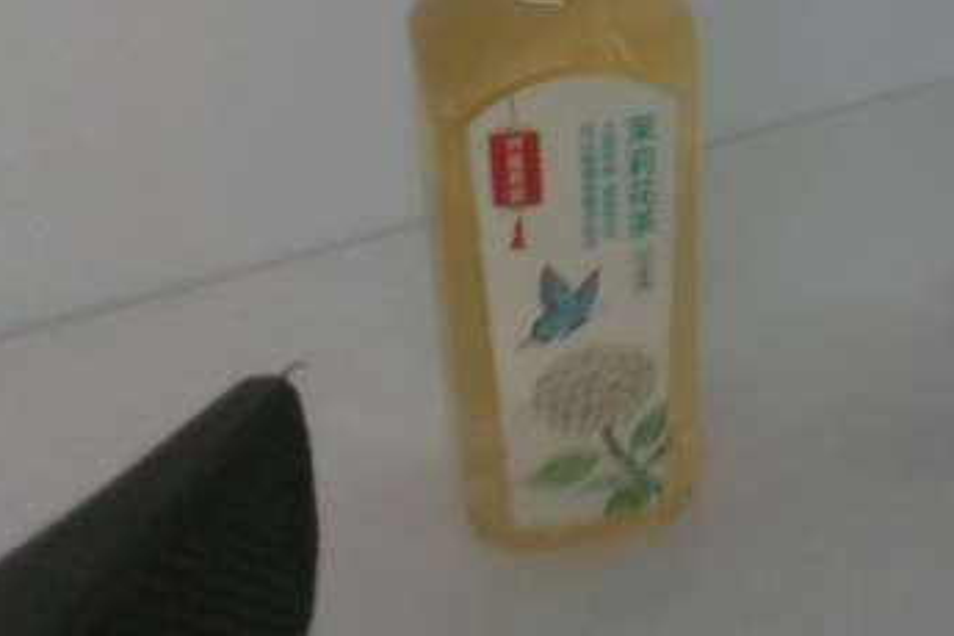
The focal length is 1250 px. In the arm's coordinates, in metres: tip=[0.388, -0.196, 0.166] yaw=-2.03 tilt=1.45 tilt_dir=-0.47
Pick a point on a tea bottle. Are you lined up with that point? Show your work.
Tea bottle: pixel (551, 139)
Spot straight below the gripper: below the image
Error right in the image ~ -0.022 m
Error up in the image ~ 0.128 m
Image right, in the arm's axes = (cos(yaw), sin(yaw)) = (cos(-2.03), sin(-2.03)) = (-0.443, -0.896)
Image up, in the arm's axes = (-sin(yaw), cos(yaw)) = (0.896, -0.443)
Move = error right * image right + error up * image up = -0.022 * (-0.443, -0.896) + 0.128 * (0.896, -0.443) = (0.124, -0.037) m
Goal = tip + move = (0.388, -0.196) + (0.124, -0.037) = (0.512, -0.233) m
Length of the move = sqrt(0.124**2 + (-0.037)**2) = 0.129 m
Lined up (within 0.02 m)? 0.129 >= 0.02, so no
